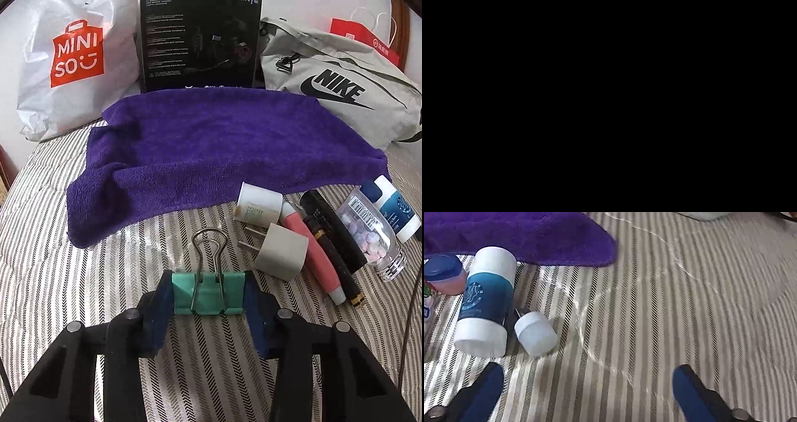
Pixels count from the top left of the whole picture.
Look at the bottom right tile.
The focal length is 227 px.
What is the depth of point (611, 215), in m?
0.221
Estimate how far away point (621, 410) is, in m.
0.125
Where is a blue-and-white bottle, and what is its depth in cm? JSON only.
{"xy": [485, 298], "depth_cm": 13.1}
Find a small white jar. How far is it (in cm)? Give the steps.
Position in the image: (535, 333)
Edges: (519, 343), (552, 325)
Size in the image = √((552 - 519)² + (343 - 325)²) = 38 px
Actual size ≈ 2.3 cm
Distance = focal length × actual size / size in the image = 227 × 2.3 / 38 = 13.7 cm
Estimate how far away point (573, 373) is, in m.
0.138
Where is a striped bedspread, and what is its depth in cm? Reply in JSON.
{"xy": [657, 311], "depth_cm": 16.2}
